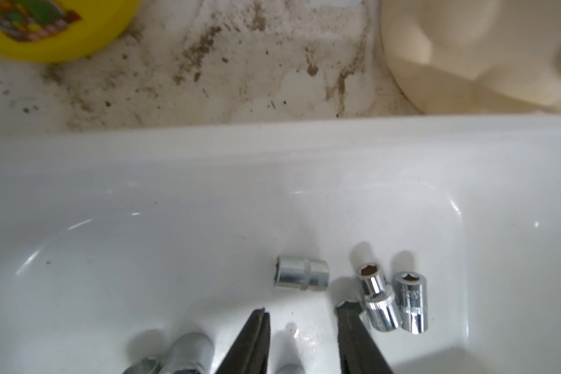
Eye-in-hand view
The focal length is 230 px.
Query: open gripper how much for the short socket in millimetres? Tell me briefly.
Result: I'd put it at 15 millimeters.
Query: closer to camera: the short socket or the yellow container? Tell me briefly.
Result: The yellow container, it seems.
